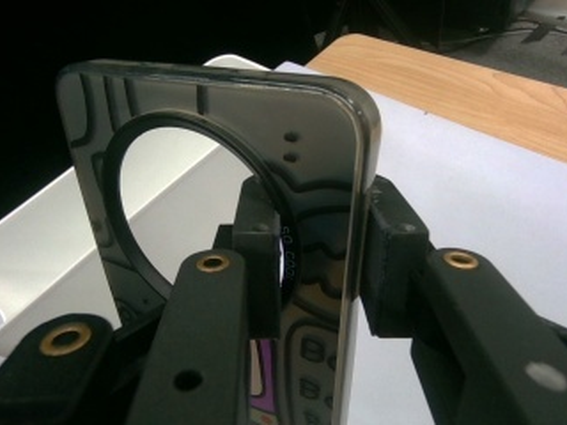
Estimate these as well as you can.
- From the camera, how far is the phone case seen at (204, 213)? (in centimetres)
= 29.6
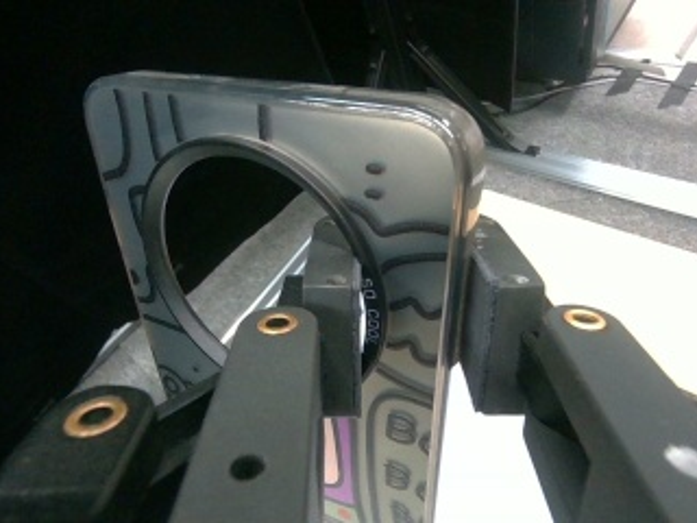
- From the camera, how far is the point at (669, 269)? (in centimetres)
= 28.9
